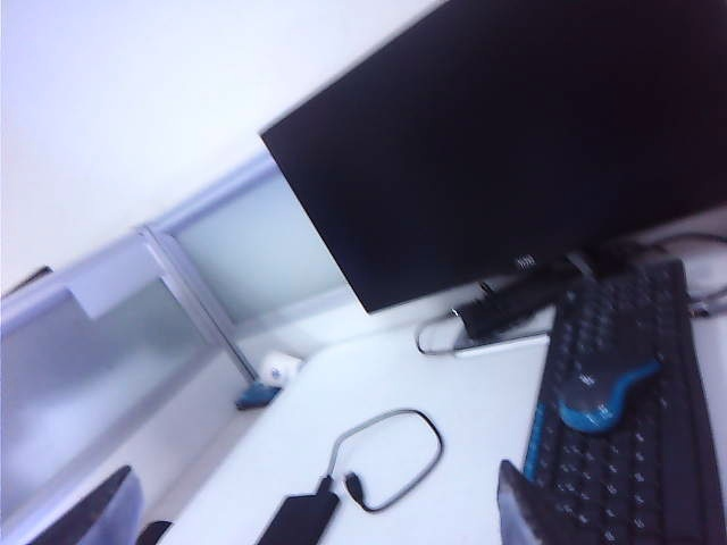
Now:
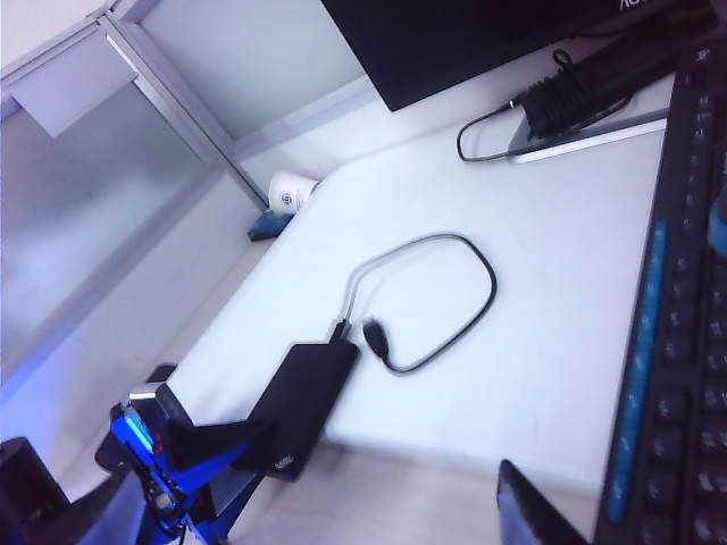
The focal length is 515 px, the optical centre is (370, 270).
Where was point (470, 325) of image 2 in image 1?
[424, 476]
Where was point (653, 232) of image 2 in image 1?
[537, 411]
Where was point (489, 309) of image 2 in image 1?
[438, 463]
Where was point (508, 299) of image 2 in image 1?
[451, 456]
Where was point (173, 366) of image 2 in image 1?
[167, 521]
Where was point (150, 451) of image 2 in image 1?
out of view
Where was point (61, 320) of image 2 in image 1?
[67, 478]
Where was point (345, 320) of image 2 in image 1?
[329, 476]
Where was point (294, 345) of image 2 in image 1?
[288, 498]
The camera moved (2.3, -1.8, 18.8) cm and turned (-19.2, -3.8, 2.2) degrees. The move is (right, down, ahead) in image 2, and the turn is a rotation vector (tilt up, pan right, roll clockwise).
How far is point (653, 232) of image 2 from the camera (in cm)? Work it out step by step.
In image 1: (537, 411)
Lens distortion: small
With the camera's turn undone = (537, 411) rotated by (19.2, 3.8, -2.2) degrees = (572, 229)
Parallax in x = 572 - 653 = -81 px
Pixels from centre = 572 - 370 = 202 px
Depth = (focal length × move right - pixels from centre × move ahead) / parallax = (515 × 2.3 - 202 × 18.8) / (-81) = (1184.5 - 3797.6) / (-81) = -2613.1 / (-81) = 32.3 cm
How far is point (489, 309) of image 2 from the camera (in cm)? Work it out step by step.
In image 1: (438, 463)
Lens distortion: small
With the camera's turn undone = (438, 463) rotated by (19.2, 3.8, -2.2) degrees = (472, 280)
Parallax in y = 280 - 309 = -29 px
Pixels from centre = 280 - 270 = 10 px
Depth = (focal length × move down - pixels from centre × move ahead) / parallax = (515 × (-1.8) - 10 × 18.8) / (-29) = (-927 - 188) / (-29) = -1115 / (-29) = 38.4 cm
